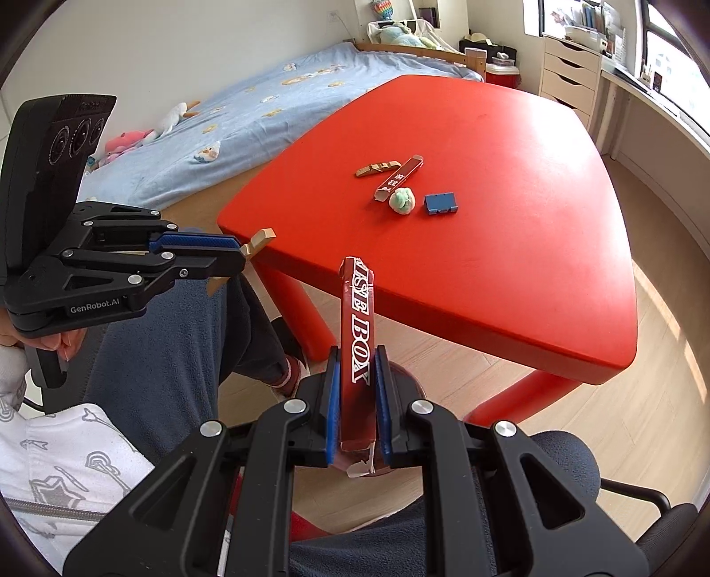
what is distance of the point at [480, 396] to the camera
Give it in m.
0.575 metres
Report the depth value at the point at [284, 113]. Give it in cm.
64.4 centimetres
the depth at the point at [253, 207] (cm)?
32.5 centimetres
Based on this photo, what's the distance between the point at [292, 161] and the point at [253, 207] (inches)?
4.2 inches
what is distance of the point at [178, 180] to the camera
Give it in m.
0.593 metres
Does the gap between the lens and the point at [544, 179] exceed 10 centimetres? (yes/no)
yes
